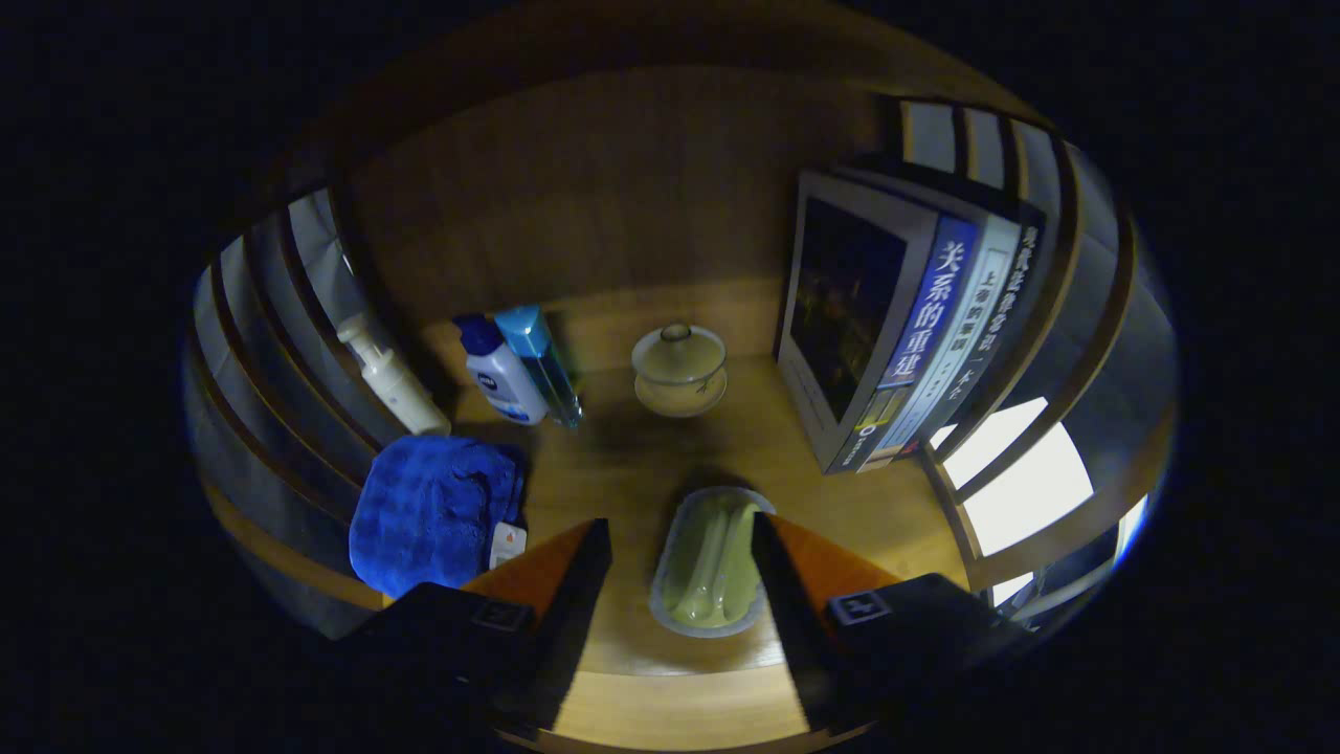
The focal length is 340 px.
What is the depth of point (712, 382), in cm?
31.5
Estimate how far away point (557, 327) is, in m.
0.343
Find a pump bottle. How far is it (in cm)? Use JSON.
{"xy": [394, 378], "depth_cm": 25.1}
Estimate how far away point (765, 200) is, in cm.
25.2
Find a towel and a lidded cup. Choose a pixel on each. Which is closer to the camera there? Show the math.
Towel: at (434, 514), depth ≈ 18.8 cm
Lidded cup: at (677, 367), depth ≈ 29.2 cm
Compare the depths: 18.8 < 29.2
Answer: towel
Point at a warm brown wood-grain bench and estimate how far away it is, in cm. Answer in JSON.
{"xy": [628, 471], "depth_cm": 29.5}
